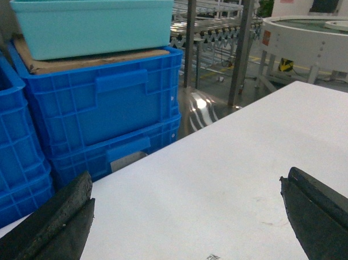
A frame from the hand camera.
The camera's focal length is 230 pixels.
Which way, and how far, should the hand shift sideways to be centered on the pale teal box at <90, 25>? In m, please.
That's 0.157 metres to the left.
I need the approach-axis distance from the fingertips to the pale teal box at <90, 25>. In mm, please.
Estimated 409 millimetres.
